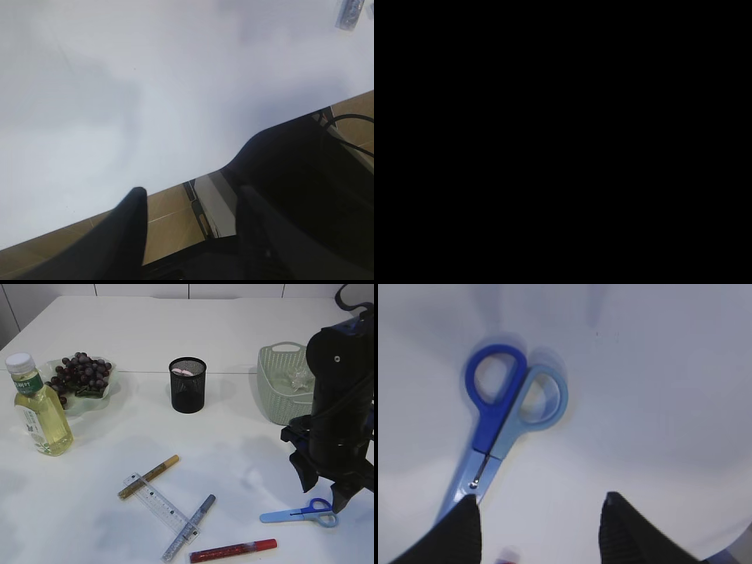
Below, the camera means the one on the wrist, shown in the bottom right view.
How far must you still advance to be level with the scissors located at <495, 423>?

6.4 cm.

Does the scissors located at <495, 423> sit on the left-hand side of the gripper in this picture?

Yes.

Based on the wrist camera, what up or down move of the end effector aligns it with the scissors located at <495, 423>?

0.3 cm up.

